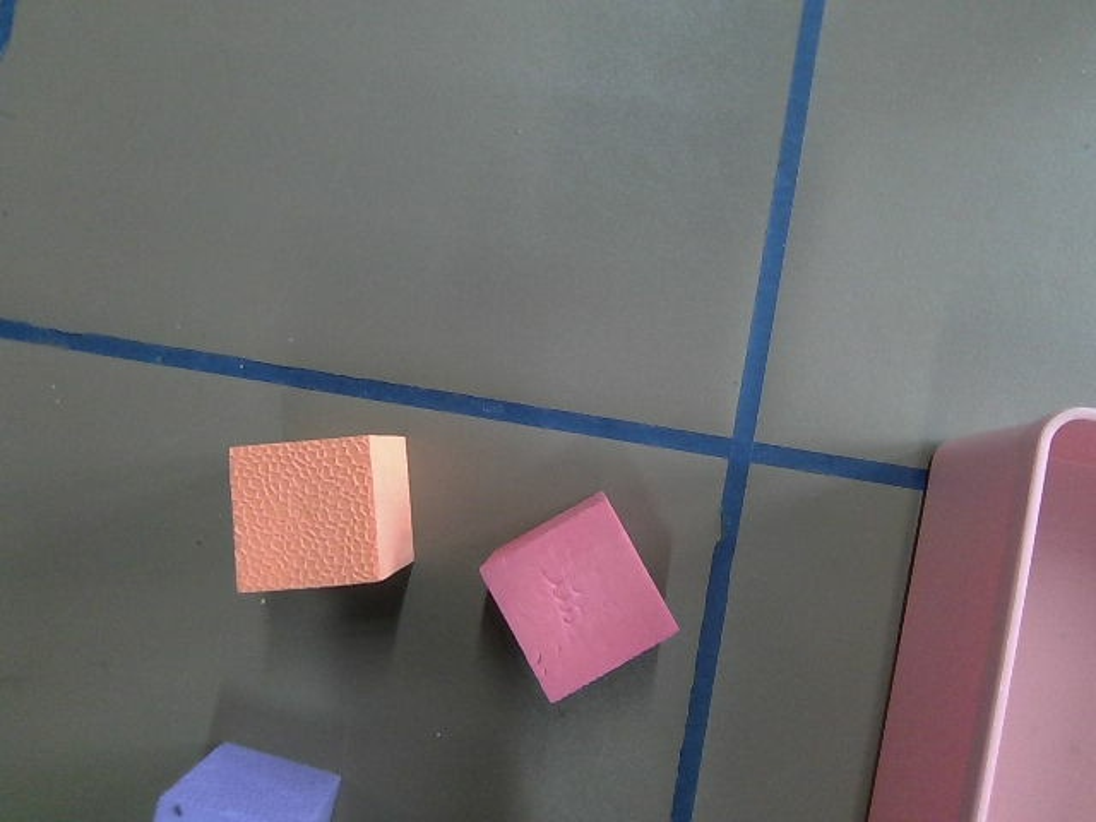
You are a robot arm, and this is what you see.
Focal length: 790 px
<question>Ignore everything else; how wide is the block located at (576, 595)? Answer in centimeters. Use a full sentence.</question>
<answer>A gripper closing on the block located at (576, 595) needs an opening of about 5.9 cm.</answer>
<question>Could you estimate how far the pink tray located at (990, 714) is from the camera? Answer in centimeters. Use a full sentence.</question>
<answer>The pink tray located at (990, 714) is at a depth of 27.4 cm.</answer>
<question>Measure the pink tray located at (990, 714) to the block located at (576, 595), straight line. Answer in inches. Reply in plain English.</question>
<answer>Straight-line distance, the pink tray located at (990, 714) to the block located at (576, 595): 6.0 in.</answer>
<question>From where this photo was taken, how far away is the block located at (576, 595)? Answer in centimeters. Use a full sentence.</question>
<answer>From the lens, the block located at (576, 595) is about 31.9 cm away.</answer>
